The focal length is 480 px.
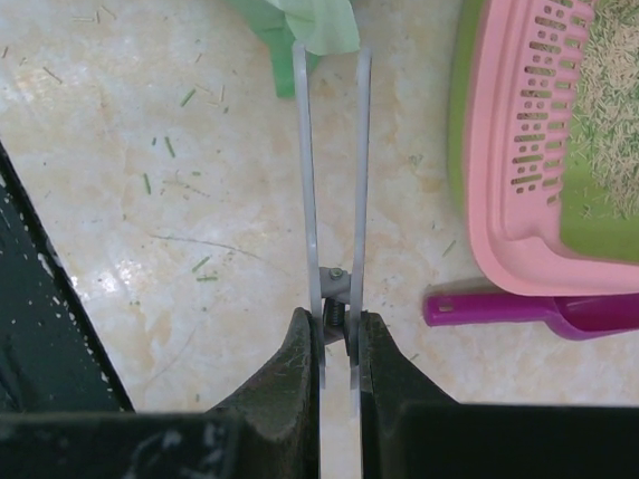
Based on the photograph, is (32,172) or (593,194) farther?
(593,194)

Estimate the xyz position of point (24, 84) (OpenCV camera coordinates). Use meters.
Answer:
(-0.179, -0.094, 0.312)

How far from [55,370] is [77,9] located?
0.801ft

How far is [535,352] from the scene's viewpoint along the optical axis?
0.46 metres

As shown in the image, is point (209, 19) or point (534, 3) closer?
point (534, 3)

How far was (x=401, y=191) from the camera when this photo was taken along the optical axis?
0.38 metres

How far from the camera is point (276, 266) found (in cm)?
38.0

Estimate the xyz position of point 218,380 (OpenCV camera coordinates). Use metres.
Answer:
(-0.081, 0.114, 0.397)

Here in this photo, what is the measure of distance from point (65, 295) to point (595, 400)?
526mm

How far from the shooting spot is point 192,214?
1.165 ft

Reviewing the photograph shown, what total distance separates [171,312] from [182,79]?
167 millimetres

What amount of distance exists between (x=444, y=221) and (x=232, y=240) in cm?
17.2

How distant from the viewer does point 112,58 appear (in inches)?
12.47

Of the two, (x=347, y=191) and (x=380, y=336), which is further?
(x=347, y=191)

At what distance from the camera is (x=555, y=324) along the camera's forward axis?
0.41 m

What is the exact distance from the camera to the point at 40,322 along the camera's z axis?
352 millimetres

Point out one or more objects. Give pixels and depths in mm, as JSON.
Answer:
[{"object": "magenta scoop", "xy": [559, 312], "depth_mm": 398}]

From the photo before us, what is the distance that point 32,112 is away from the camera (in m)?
0.32
